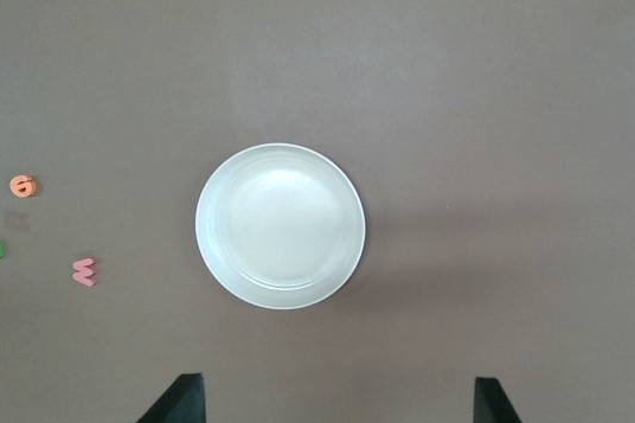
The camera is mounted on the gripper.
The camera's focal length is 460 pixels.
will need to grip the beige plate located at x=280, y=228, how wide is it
19.8 cm
